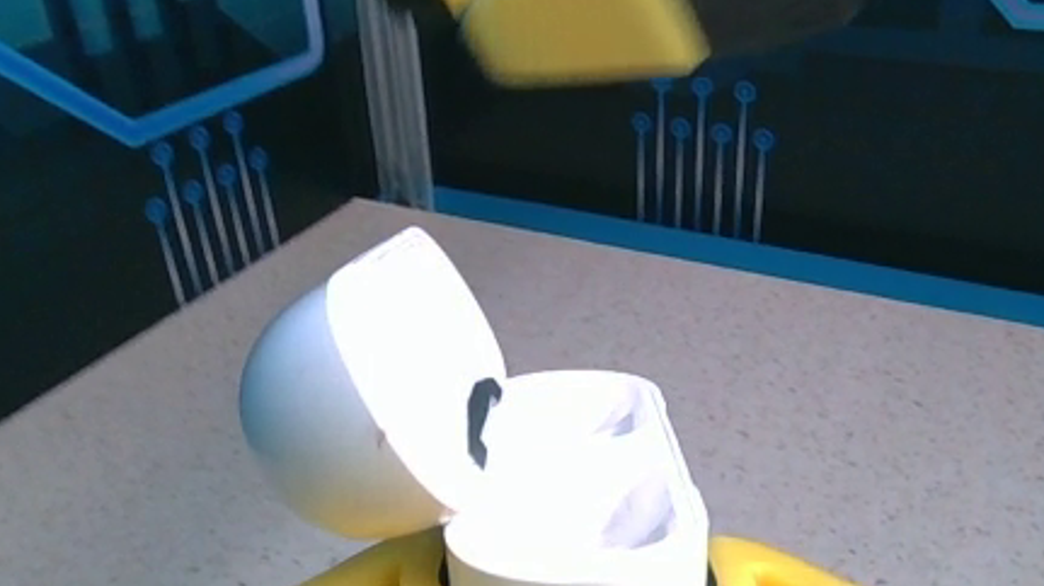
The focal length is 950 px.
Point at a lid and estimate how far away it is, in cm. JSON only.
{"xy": [369, 383], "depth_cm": 7.6}
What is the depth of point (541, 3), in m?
0.162
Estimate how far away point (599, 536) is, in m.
0.074
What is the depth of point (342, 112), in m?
0.885
